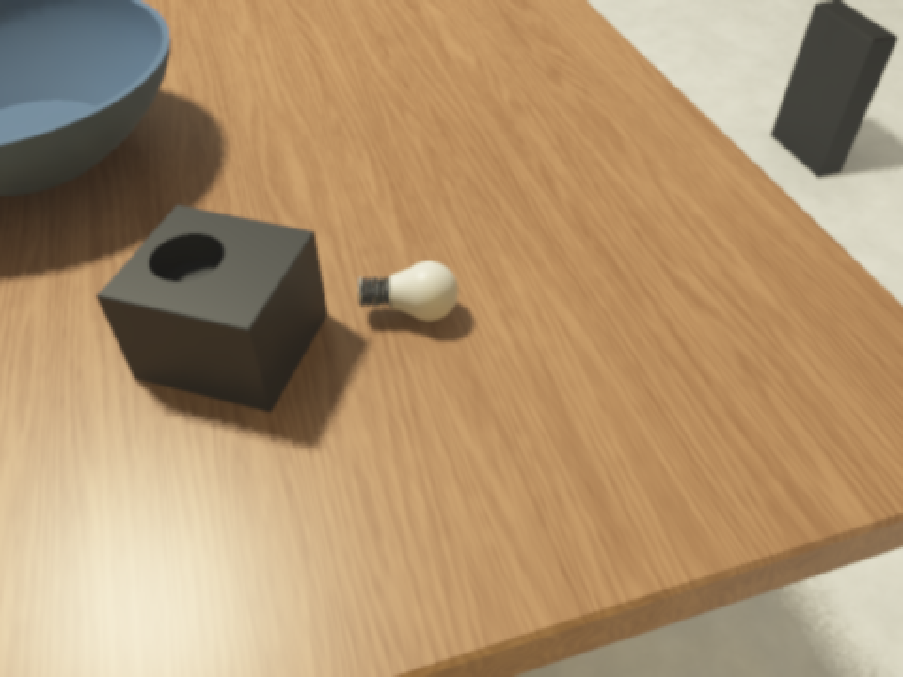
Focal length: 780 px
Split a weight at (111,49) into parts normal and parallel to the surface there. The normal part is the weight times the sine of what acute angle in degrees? 41 degrees
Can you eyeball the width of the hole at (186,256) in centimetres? 3 centimetres
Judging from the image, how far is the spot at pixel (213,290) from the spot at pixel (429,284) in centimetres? 9 centimetres
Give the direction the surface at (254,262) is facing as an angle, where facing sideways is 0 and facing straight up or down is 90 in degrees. 90 degrees
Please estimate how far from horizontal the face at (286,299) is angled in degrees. 90 degrees
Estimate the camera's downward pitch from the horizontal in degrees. 46 degrees
